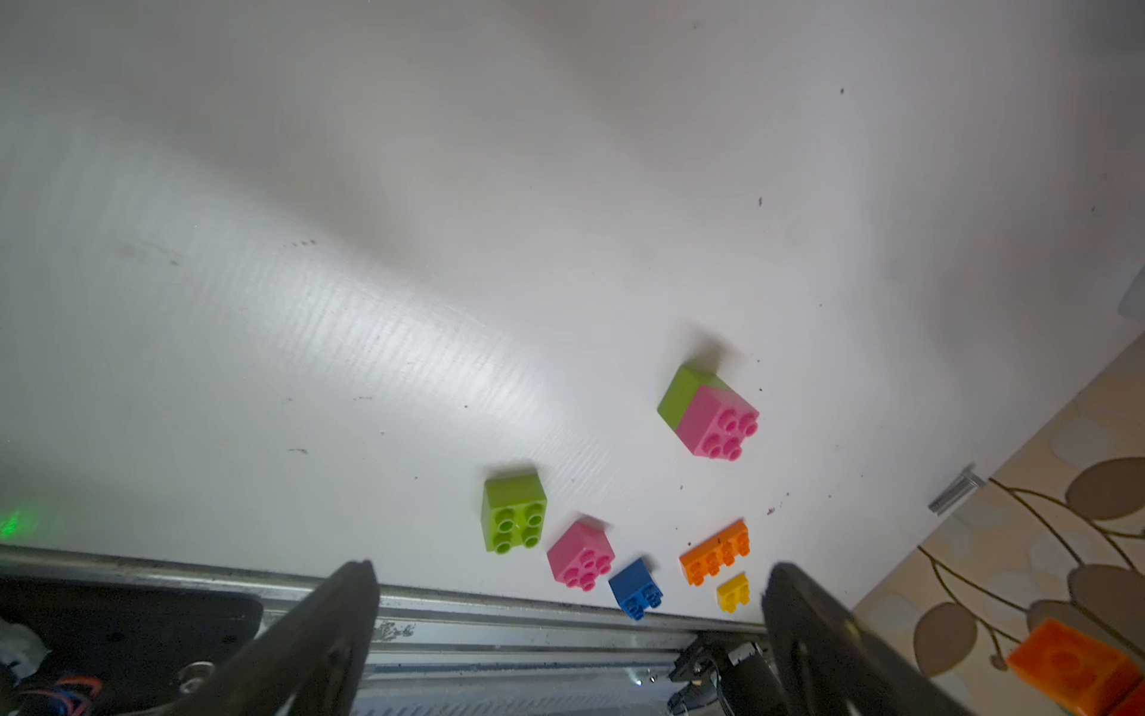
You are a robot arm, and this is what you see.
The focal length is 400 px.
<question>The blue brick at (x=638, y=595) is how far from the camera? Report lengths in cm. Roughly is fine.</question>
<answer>30cm</answer>
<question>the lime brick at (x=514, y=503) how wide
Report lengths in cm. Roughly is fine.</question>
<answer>3cm</answer>
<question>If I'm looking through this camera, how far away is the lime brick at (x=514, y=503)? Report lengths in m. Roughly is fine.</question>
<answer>0.21m</answer>
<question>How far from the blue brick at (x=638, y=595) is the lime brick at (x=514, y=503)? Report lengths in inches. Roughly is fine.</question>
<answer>6in</answer>
